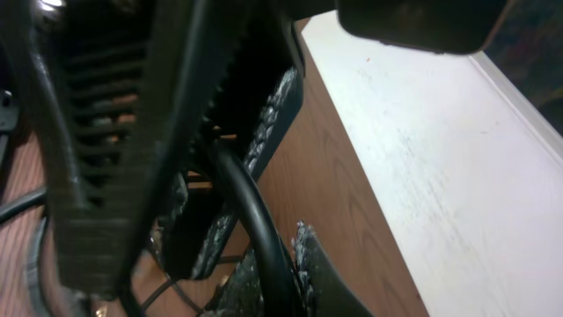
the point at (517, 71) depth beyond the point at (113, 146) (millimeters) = 1568
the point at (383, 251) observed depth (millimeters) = 665
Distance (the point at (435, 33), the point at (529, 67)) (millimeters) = 2104
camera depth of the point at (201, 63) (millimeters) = 61
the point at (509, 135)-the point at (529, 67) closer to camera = point at (509, 135)
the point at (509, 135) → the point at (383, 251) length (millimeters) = 351
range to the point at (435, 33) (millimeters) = 78
